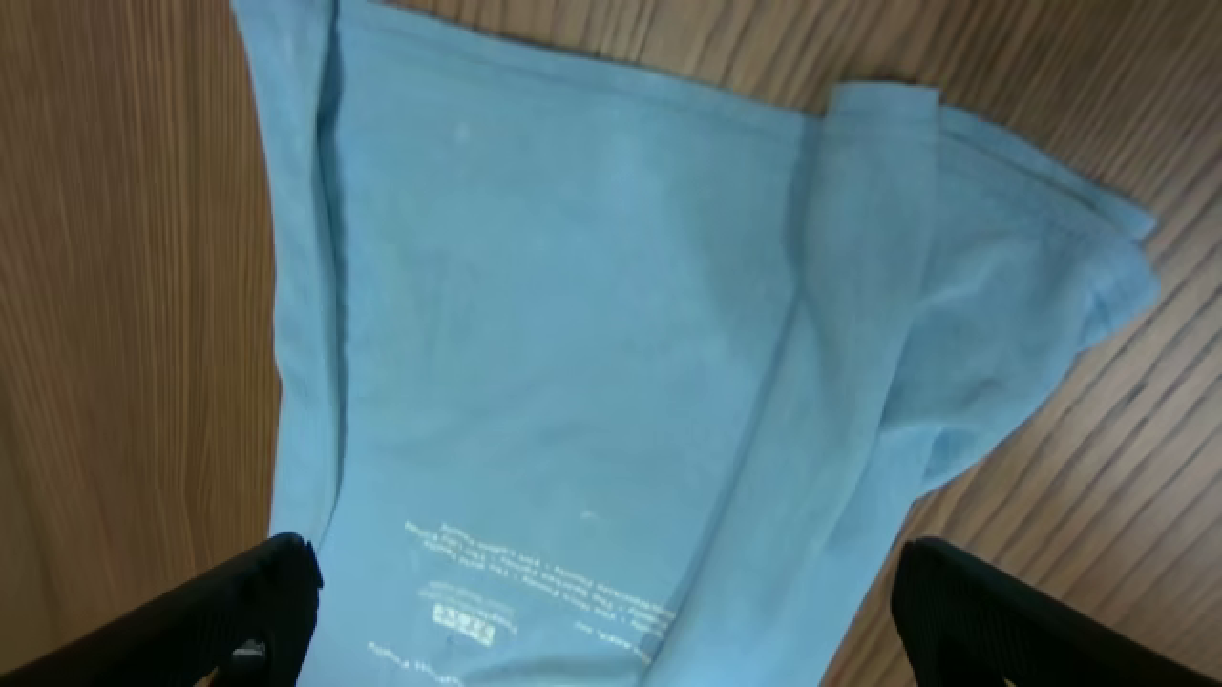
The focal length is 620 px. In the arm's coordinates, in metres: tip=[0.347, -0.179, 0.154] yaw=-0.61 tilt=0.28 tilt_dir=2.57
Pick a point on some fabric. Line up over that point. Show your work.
Fabric: pixel (680, 313)
Spot straight below the gripper: (724, 259)
Offset right in the picture ≈ -0.016 m
Offset up in the picture ≈ -0.024 m
Picture right, in the arm's axes = (cos(yaw), sin(yaw)) = (cos(-0.61), sin(-0.61)) = (0.820, -0.573)
Picture up, in the arm's axes = (-sin(yaw), cos(yaw)) = (0.573, 0.820)
Move = offset right × picture right + offset up × picture up = -0.016 × (0.820, -0.573) + (-0.024) × (0.573, 0.820) = (-0.027, -0.011) m
New position = tip + move = (0.347, -0.179) + (-0.027, -0.011) = (0.320, -0.190) m
Length of the move = √((-0.027)² + (-0.011)²) = 0.029 m
Lined up to begin with (within 0.02 m)? 0.029 ≥ 0.02, so no
